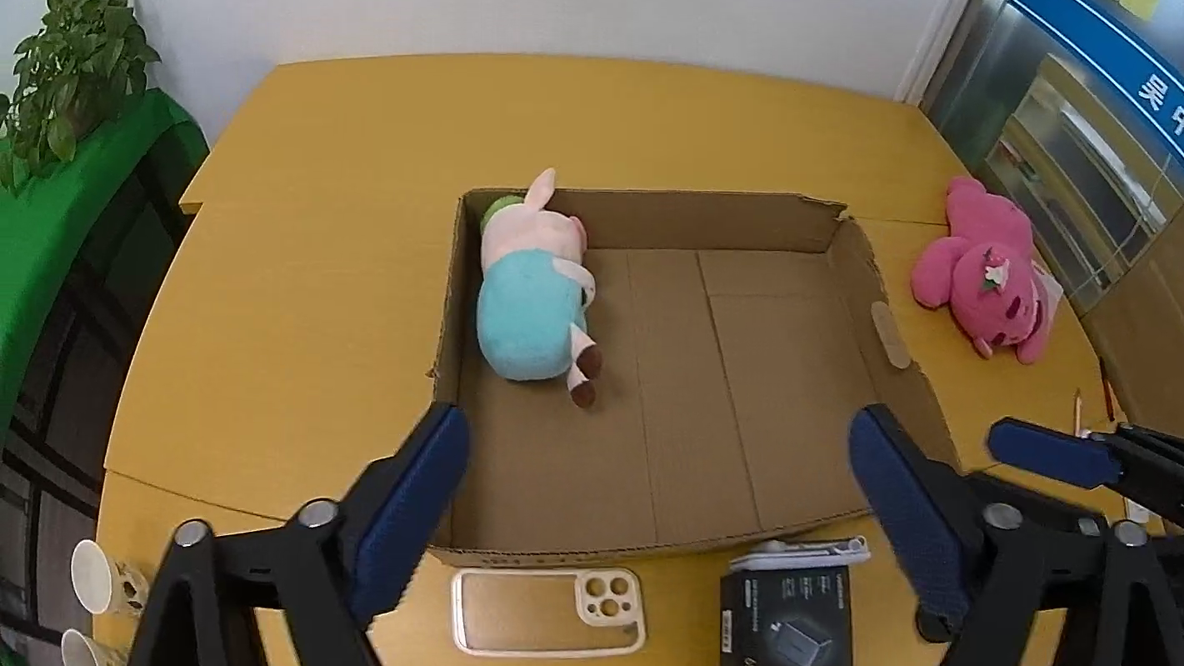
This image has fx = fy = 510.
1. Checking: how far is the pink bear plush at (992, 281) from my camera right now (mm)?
Around 498 millimetres
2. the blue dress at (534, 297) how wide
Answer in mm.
Around 85 millimetres
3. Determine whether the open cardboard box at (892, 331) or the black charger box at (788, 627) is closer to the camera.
The black charger box
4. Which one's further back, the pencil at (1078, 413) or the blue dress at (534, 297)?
The pencil
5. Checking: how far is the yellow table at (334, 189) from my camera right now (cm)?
Around 54.3 centimetres
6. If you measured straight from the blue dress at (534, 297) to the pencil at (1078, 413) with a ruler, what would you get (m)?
Around 0.716 metres
